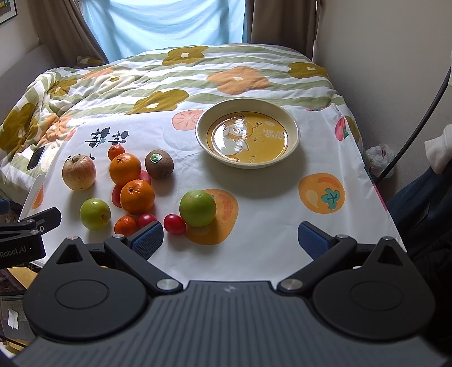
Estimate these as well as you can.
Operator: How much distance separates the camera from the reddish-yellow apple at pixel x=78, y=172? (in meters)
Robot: 0.313 meters.
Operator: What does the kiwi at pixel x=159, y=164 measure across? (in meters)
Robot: 0.050 meters.
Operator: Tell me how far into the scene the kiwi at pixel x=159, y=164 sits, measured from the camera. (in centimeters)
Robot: 34.3 centimeters.
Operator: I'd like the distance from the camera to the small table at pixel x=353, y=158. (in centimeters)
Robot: 33.4 centimeters.
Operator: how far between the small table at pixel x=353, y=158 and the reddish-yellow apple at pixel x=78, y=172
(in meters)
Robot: 0.500 meters.
